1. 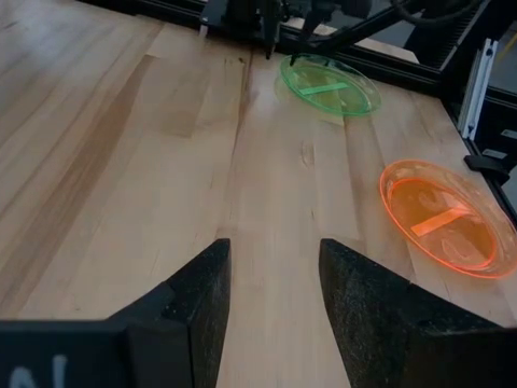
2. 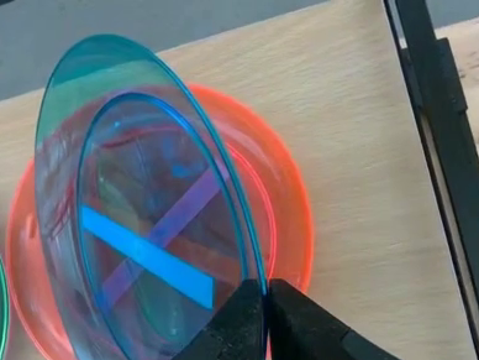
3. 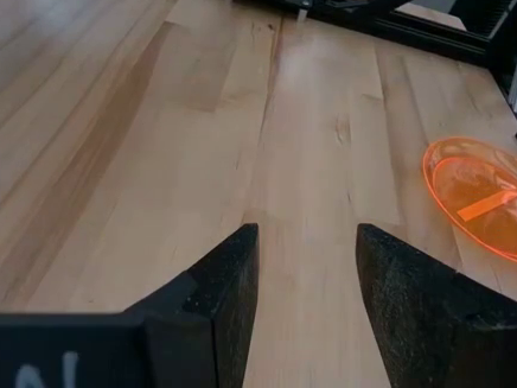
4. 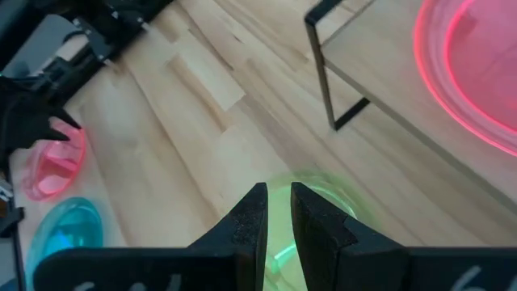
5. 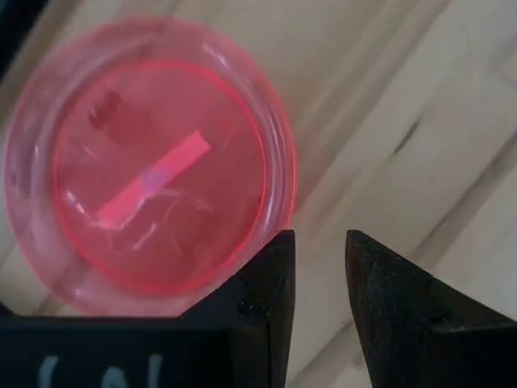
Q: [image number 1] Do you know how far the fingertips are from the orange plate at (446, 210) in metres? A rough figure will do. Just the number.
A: 0.35
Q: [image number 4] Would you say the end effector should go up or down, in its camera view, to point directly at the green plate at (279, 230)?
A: down
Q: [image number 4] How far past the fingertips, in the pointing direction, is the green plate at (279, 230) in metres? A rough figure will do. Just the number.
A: 0.15
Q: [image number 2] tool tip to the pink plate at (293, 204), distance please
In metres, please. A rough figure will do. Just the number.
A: 0.09
